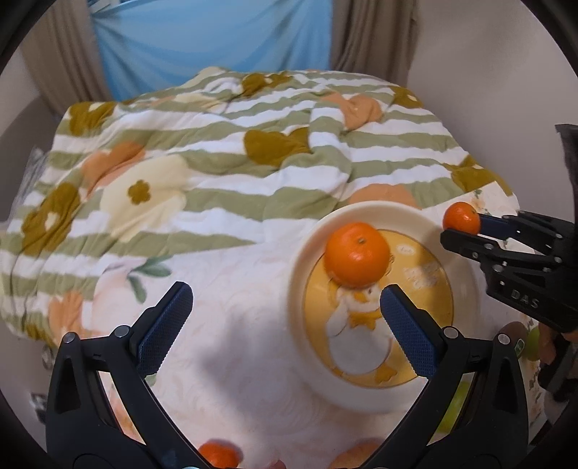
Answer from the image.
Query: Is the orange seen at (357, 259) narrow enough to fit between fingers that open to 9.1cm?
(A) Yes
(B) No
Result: A
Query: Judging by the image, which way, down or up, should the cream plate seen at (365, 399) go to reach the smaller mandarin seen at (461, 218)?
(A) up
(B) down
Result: A
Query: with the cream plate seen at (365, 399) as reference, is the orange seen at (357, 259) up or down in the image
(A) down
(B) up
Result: B
